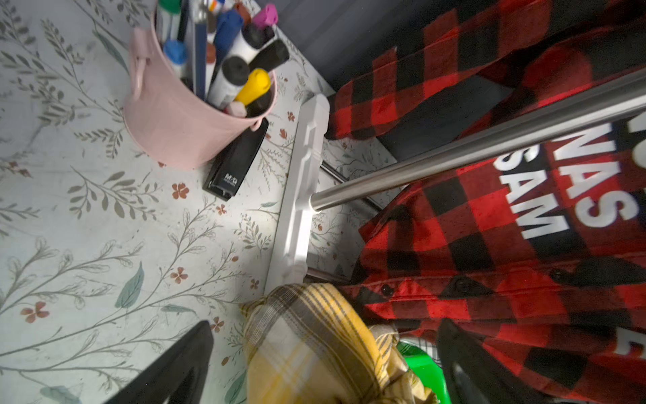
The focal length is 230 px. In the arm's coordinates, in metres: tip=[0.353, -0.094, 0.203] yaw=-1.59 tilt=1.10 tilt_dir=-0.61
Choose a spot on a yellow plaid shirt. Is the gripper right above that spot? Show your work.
Yellow plaid shirt: pixel (317, 358)
Where the gripper would land: (177, 310)
Gap right in the picture ≈ 0.073 m
Gap up in the picture ≈ -0.032 m
Picture right, in the arm's axes = (cos(yaw), sin(yaw)) = (cos(-1.59), sin(-1.59)) = (-0.019, -1.000)
Picture up, in the arm's axes = (-sin(yaw), cos(yaw)) = (1.000, -0.019)
Move = gap right × picture right + gap up × picture up = 0.073 × (-0.019, -1.000) + (-0.032) × (1.000, -0.019) = (-0.033, -0.072) m
New position = tip + move = (0.353, -0.094) + (-0.033, -0.072) = (0.320, -0.166) m
Length of the move = √((-0.033)² + (-0.072)²) = 0.079 m
Lined up (within 0.02 m)? 0.079 ≥ 0.02, so no
